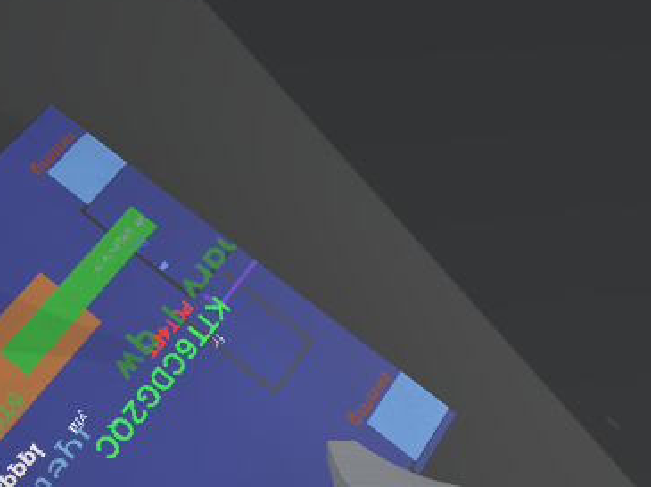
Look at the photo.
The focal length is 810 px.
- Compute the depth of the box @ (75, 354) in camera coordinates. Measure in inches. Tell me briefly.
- The box @ (75, 354) lies at roughly 7.7 in from the camera.
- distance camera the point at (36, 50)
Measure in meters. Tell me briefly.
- In camera coordinates, the point at (36, 50) has a depth of 0.249 m.
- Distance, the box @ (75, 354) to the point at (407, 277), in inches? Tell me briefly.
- The straight-line distance between the box @ (75, 354) and the point at (407, 277) is 4.0 in.
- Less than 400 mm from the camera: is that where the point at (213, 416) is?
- yes
